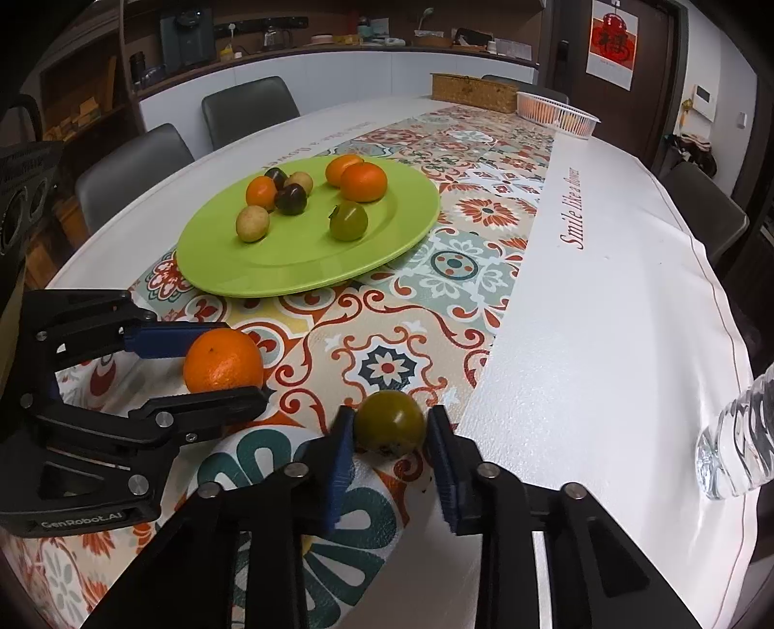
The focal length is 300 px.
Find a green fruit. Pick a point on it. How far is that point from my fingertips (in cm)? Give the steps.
Where the fingertips would meet: at (394, 415), depth ≈ 12.9 cm
Green fruit: at (388, 422), depth ≈ 10.5 cm
Forward = object depth - fingertip depth = 10.5 - 12.9 = -2.4 cm
Right of the fingertips ≈ -0.2 cm
Down from the fingertips ≈ -0.4 cm
Straight-line distance = √(forward² + right² + down²) = √((-2.4)² + (-0.2)² + (-0.4)²) = 2.4 cm
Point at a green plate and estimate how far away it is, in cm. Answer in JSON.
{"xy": [299, 256], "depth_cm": 19.2}
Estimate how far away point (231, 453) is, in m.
0.12
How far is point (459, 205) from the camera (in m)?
0.25
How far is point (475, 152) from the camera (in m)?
0.35
